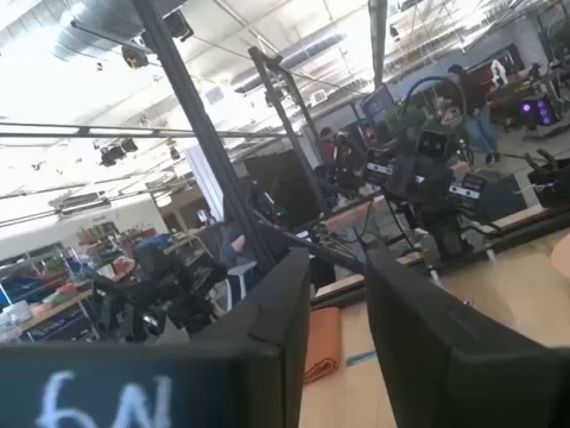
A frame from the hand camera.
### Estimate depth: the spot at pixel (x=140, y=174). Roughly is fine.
5.0 m.

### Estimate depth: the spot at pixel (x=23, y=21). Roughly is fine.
2.6 m.

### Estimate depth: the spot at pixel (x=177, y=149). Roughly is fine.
5.1 m.

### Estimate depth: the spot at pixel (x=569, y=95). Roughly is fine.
4.3 m.

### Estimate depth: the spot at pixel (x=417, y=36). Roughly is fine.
4.6 m.

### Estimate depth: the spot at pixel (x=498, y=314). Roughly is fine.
0.5 m.

